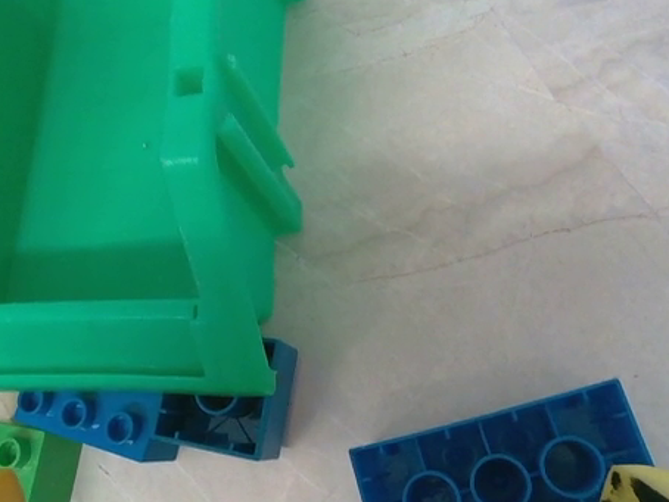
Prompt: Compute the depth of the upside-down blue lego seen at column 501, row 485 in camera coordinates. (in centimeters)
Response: 13.2 cm

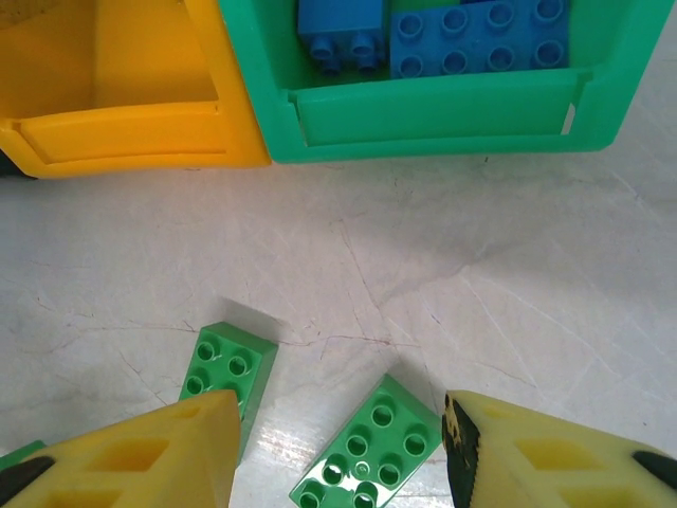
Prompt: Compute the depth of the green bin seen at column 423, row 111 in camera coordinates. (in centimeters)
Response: 14.1 cm

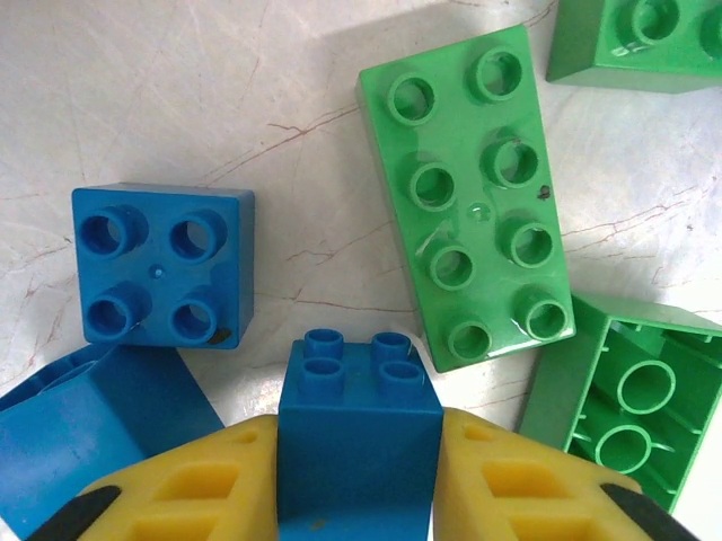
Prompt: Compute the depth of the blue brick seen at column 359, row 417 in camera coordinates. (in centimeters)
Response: 8.1 cm

